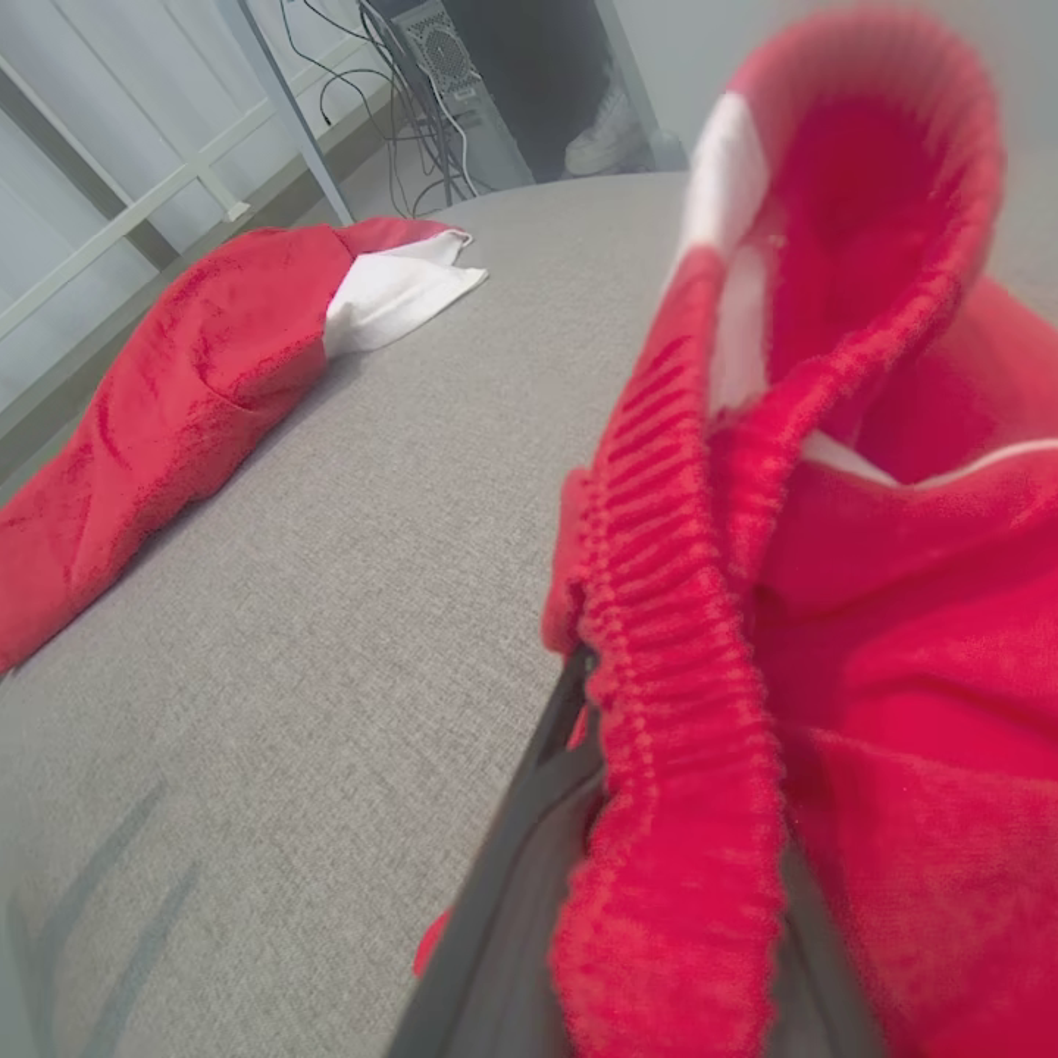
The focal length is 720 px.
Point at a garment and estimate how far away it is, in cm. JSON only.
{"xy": [301, 296], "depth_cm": 35.3}
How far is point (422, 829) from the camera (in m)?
0.191
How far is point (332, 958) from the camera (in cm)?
18.2
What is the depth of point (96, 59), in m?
1.385
